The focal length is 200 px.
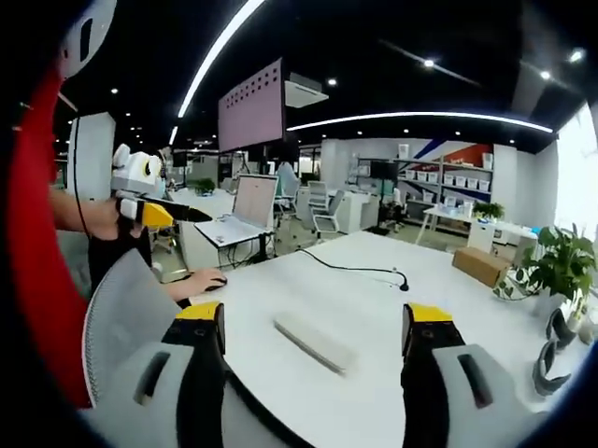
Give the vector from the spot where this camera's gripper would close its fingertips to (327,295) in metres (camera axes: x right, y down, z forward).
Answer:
(0.047, 0.201, 0.484)

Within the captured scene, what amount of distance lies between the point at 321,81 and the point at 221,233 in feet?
11.416

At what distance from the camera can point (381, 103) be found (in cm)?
377.6

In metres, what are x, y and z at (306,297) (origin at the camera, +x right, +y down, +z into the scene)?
(-0.012, 0.256, 0.597)

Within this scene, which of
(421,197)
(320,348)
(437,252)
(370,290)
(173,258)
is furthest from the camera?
(421,197)

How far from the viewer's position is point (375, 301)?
0.572 m

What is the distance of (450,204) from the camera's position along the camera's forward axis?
4.100m

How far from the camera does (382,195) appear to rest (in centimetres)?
417.6

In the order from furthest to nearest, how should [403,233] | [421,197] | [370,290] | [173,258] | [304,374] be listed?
[421,197], [403,233], [173,258], [370,290], [304,374]

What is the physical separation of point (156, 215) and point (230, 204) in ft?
7.741

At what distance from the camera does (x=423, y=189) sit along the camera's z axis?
16.739 feet

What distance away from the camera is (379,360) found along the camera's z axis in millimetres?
337

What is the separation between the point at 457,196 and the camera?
432.0 centimetres

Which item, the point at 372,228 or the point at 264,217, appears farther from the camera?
the point at 372,228

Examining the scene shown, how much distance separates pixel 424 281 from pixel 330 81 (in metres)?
3.562

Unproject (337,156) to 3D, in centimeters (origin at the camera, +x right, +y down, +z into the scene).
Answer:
(96.6, -211.4, 656.6)

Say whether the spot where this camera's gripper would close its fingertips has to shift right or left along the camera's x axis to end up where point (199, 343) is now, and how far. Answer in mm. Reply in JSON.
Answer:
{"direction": "left", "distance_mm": 58}

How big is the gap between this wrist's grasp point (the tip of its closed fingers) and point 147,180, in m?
0.322

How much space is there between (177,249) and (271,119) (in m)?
2.778

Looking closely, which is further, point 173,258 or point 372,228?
point 372,228

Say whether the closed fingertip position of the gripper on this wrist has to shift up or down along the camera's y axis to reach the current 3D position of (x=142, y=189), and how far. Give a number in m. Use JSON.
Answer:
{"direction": "up", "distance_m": 0.101}

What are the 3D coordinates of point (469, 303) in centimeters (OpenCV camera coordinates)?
(57.6, 31.3, 48.6)

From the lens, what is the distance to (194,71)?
6.978 feet

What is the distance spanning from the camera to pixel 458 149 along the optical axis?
14.055 ft

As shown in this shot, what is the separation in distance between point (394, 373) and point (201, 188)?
3.292 meters

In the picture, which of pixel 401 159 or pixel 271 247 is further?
pixel 401 159

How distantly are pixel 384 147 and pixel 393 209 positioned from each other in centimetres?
274.8
